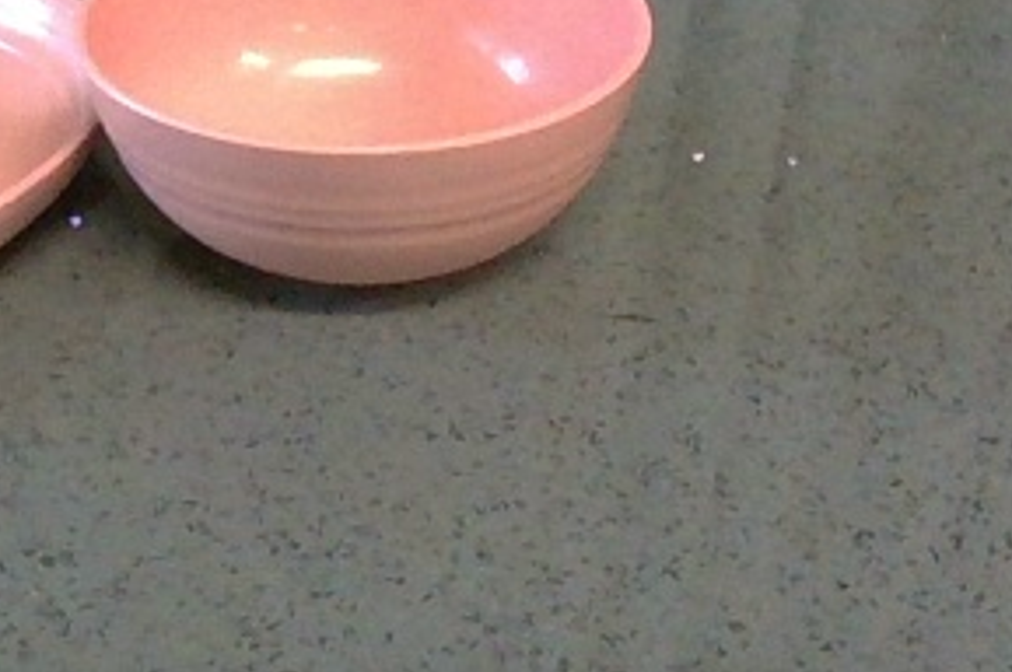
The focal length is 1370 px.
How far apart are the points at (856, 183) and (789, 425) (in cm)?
10.7
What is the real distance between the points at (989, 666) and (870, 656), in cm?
2.0
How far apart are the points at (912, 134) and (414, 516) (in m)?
0.21
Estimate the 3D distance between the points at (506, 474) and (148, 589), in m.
0.07
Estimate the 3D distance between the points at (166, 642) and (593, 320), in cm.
13.0
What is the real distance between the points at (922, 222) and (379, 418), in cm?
16.1
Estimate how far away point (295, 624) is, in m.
0.24
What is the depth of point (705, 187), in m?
0.37
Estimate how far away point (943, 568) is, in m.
0.25
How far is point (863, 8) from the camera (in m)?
0.46
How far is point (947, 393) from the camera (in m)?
0.30
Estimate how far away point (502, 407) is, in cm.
29.2
